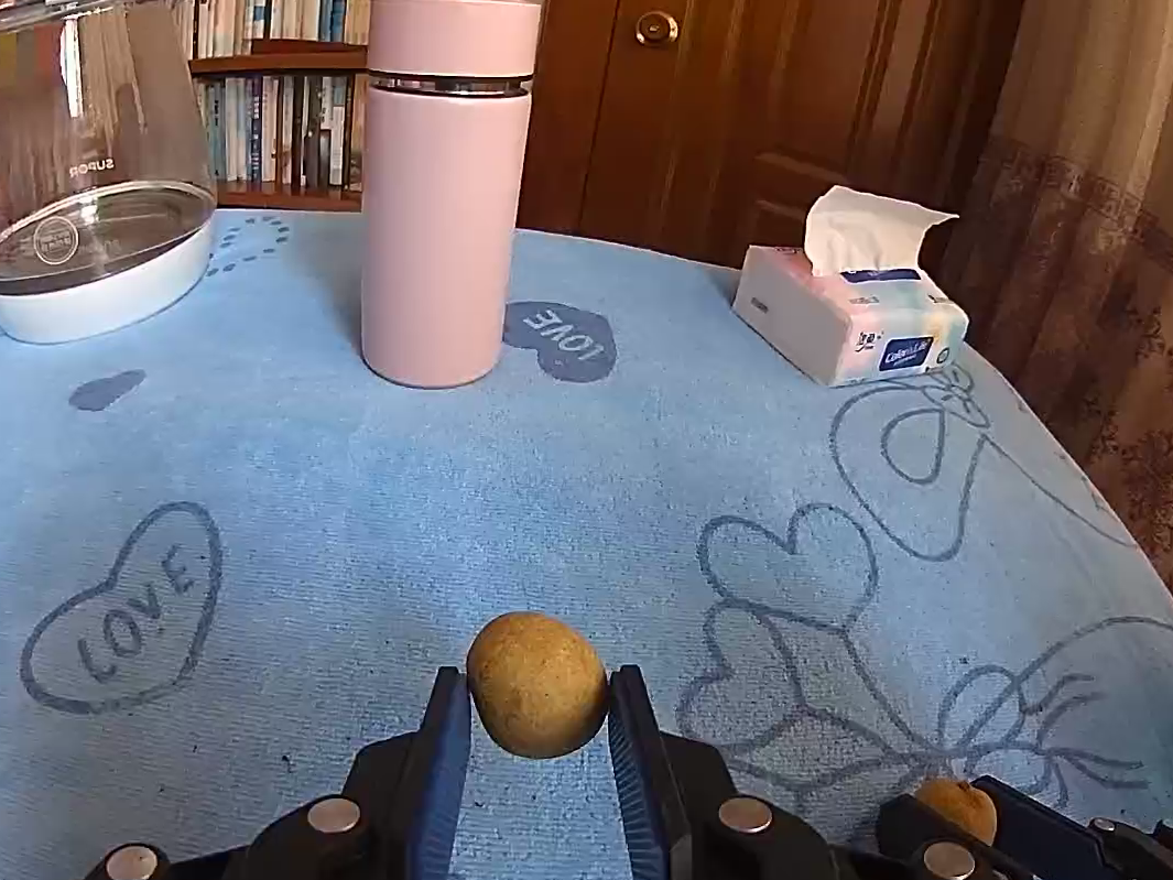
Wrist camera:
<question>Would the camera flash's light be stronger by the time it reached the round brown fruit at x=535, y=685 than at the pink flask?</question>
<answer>Yes.</answer>
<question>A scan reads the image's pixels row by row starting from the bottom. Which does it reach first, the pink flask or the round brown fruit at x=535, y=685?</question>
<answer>The round brown fruit.</answer>
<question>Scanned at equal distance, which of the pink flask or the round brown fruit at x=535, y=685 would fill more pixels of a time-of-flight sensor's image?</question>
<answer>The pink flask.</answer>
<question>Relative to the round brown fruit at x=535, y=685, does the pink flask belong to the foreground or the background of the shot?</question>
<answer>The background.</answer>
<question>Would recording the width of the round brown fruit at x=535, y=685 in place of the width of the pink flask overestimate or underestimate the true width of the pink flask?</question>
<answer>Underestimate.</answer>
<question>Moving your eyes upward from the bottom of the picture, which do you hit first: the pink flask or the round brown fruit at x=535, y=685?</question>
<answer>The round brown fruit.</answer>
